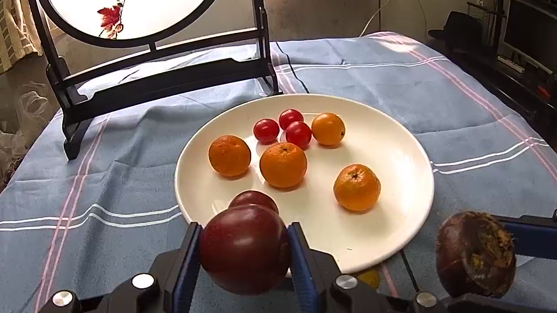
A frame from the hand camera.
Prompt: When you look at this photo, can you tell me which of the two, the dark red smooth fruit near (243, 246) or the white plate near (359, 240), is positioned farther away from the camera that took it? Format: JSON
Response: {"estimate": "white plate"}

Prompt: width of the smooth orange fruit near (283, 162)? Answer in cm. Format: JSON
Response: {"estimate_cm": 4.5}

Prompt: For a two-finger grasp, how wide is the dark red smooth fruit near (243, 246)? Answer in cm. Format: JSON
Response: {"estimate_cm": 3.5}

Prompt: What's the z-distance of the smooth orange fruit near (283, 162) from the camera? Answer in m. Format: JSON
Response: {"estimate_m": 0.248}

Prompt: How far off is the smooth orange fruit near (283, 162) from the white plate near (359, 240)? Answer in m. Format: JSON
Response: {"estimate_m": 0.098}

